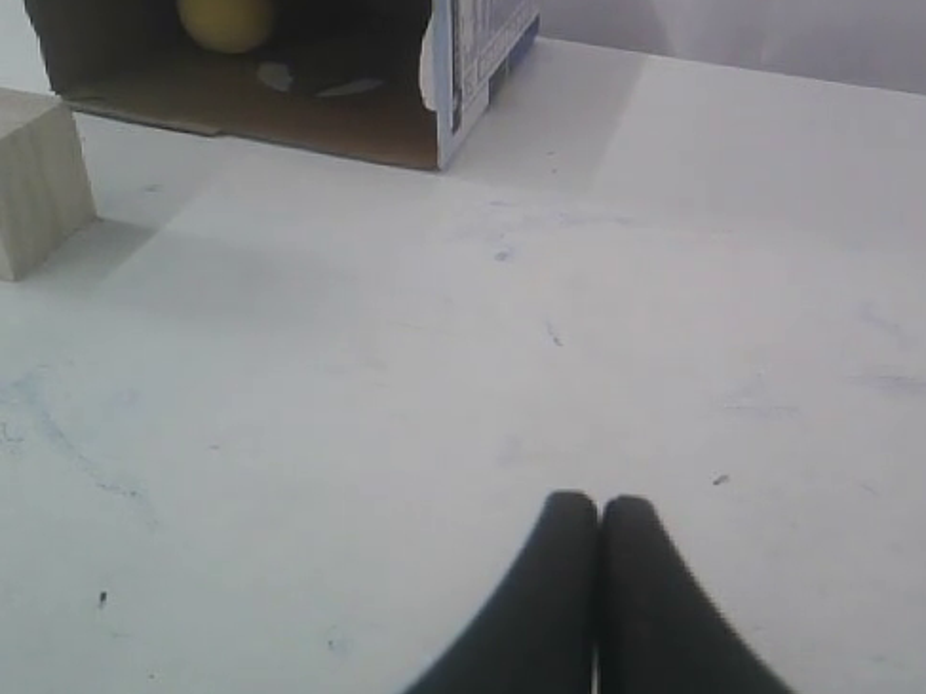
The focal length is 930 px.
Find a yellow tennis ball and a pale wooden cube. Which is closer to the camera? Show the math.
Yellow tennis ball: at (227, 4), depth ≈ 61.3 cm
Pale wooden cube: at (35, 177), depth ≈ 42.1 cm
Depths: 42.1 < 61.3
Closer to the camera: pale wooden cube
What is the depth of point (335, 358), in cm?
39.9
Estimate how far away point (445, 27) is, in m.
0.488
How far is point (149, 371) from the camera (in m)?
0.383
